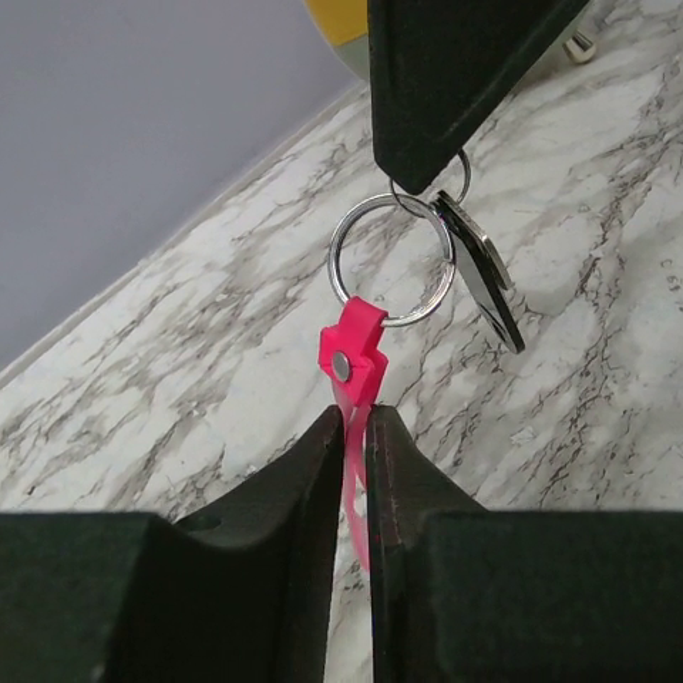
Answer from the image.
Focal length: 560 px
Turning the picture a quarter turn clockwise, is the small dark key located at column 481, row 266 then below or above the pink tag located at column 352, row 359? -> below
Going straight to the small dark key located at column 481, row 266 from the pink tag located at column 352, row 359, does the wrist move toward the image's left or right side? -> right
